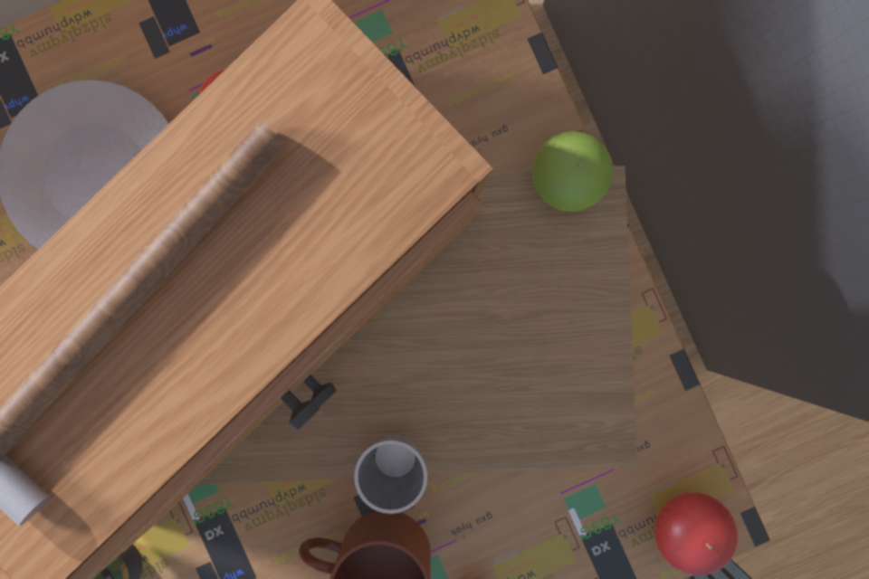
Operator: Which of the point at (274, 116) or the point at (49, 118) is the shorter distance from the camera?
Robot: the point at (274, 116)
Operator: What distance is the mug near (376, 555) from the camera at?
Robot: approx. 88cm
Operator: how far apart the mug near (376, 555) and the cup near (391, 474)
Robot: approx. 8cm
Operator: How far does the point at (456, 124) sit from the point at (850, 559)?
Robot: approx. 141cm
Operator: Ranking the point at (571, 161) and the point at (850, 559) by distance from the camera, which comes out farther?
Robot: the point at (850, 559)
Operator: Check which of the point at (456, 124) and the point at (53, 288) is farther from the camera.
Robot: the point at (456, 124)
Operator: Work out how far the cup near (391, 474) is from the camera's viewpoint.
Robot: approx. 88cm
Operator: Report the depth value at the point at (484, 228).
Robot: approx. 88cm
